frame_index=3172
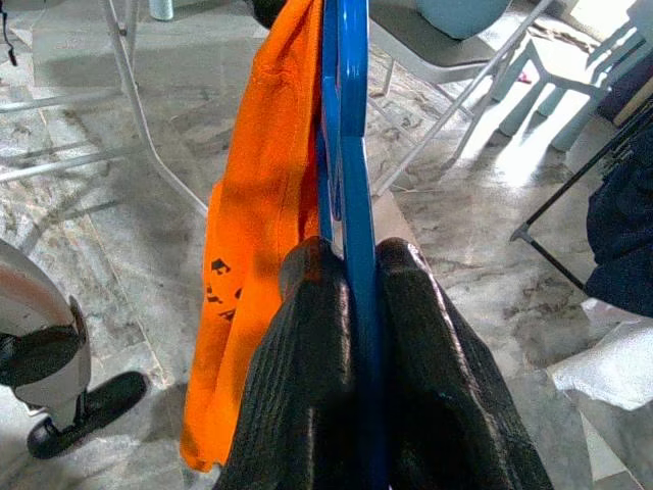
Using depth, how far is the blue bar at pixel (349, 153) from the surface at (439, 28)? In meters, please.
1.138 meters

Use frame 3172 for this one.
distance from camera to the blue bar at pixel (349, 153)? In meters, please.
0.086 meters

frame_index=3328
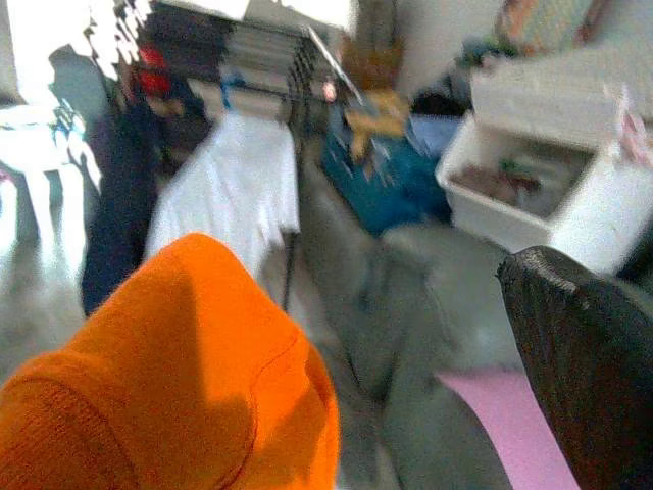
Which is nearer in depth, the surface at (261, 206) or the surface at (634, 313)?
the surface at (634, 313)

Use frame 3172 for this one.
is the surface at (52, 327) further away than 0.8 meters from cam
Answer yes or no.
no

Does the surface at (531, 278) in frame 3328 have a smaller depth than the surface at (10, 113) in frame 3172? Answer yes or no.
yes

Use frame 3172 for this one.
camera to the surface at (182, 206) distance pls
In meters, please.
0.994 meters

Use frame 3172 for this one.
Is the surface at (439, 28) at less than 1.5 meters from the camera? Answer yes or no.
yes

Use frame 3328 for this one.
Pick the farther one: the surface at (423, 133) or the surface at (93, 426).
the surface at (423, 133)

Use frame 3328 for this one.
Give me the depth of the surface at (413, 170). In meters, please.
1.081 meters

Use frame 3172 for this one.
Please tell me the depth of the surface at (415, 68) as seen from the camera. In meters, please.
0.946 meters

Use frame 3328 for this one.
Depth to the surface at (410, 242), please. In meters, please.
0.974 meters

